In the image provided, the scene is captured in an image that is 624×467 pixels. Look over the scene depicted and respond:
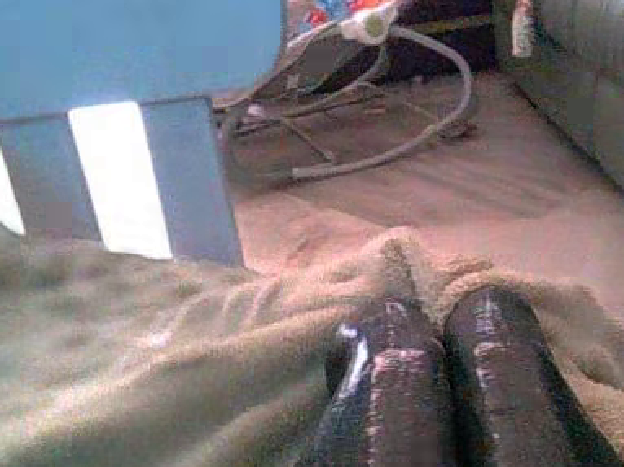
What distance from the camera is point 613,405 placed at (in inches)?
3.85

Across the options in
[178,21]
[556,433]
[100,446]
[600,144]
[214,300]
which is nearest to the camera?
[556,433]

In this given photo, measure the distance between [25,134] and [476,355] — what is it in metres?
0.416

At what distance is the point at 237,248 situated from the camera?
45.2 cm

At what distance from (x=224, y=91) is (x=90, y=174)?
10.1cm

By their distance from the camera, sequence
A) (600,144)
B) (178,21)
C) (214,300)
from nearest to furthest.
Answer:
(214,300) → (178,21) → (600,144)

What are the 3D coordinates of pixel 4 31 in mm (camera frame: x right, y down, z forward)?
(-175, -115, 412)

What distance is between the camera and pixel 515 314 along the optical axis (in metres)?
0.084

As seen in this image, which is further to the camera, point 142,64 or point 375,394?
point 142,64

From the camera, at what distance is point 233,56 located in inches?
16.07

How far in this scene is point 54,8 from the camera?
40.6 centimetres

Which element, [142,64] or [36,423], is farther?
[142,64]

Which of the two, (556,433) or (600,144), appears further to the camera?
(600,144)

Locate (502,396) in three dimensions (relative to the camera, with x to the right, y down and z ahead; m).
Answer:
(0.020, 0.017, 0.066)

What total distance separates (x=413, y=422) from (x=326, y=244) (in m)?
1.091

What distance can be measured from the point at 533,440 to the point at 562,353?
5.7 cm

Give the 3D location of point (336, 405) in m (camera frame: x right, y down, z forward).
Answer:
(0.003, 0.018, 0.071)

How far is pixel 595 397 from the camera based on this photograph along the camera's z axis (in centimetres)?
10.1

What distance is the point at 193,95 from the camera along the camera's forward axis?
41.8 centimetres

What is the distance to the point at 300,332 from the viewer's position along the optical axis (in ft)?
0.359

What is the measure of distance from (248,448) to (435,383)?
0.137 feet

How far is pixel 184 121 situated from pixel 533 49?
101.9cm

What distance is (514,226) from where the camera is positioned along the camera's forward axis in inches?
43.68
